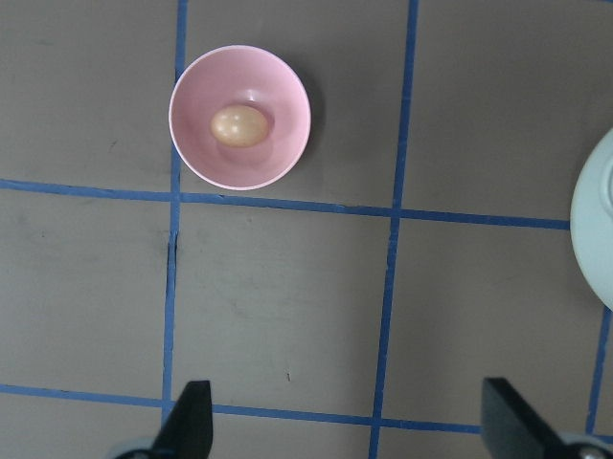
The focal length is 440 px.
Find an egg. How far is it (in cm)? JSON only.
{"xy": [239, 125], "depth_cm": 44.0}
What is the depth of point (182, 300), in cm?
49.6
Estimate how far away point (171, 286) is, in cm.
49.5
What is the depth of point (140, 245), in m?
0.491
